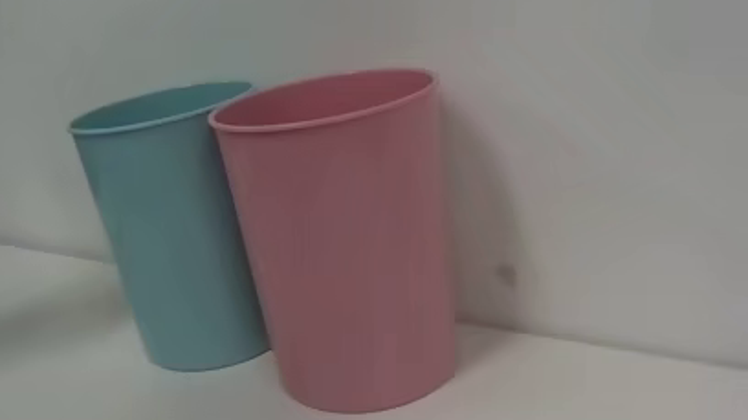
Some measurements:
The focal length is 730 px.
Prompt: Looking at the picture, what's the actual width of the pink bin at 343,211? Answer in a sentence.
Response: The real width of the pink bin at 343,211 is roughly 14.2 cm.

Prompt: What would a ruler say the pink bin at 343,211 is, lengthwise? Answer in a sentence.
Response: Measured along its longest side, the pink bin at 343,211 is about 27.0 cm.

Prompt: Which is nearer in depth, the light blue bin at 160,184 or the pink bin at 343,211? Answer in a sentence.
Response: From the camera's viewpoint, the closer of the light blue bin at 160,184 and the pink bin at 343,211 is the pink bin.

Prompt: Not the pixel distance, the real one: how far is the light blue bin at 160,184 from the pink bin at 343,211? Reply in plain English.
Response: Straight-line distance, the light blue bin at 160,184 to the pink bin at 343,211: 16.9 cm.

